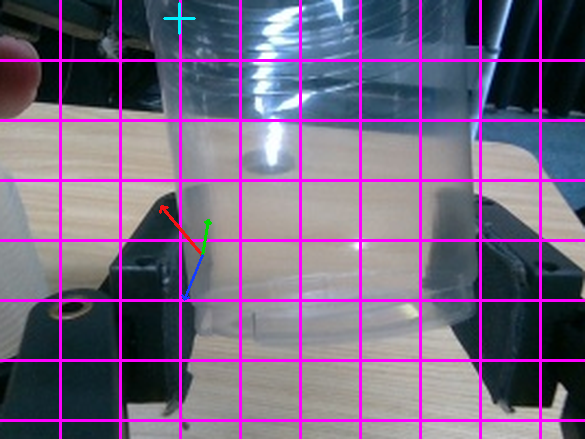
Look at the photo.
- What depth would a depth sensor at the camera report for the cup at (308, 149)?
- 2.8 inches
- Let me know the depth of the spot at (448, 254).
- 3.1 inches
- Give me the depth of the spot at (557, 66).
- 79.9 inches
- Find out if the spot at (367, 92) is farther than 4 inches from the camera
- no
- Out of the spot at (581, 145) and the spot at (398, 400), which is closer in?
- the spot at (398, 400)
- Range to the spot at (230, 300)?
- 3.0 inches
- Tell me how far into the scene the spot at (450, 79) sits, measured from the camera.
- 2.9 inches
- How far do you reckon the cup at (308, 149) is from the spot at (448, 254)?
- 1.1 inches
